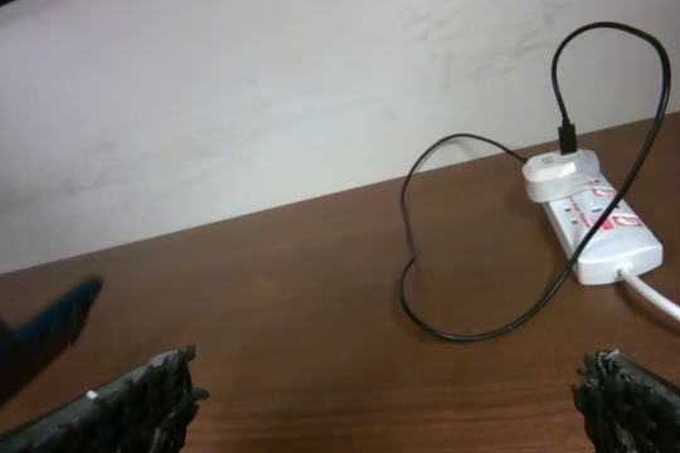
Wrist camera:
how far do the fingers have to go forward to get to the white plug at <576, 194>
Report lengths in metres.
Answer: about 0.296m
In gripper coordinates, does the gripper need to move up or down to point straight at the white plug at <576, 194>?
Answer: down
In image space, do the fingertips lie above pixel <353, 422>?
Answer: yes
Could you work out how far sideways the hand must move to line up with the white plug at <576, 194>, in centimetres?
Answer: 17.6cm right
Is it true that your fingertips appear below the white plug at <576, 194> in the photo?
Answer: yes
